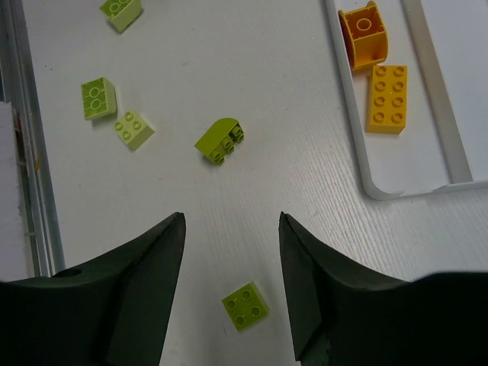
Across, is the lime green lego seen at (216, 144) bigger than 6.6 centimetres? no
Quick check: how far is the square green lego seen at (120, 11) from the lime green lego seen at (216, 144)? about 22.9 centimetres
distance from camera to the lime green lego seen at (216, 144)? about 29.5 centimetres
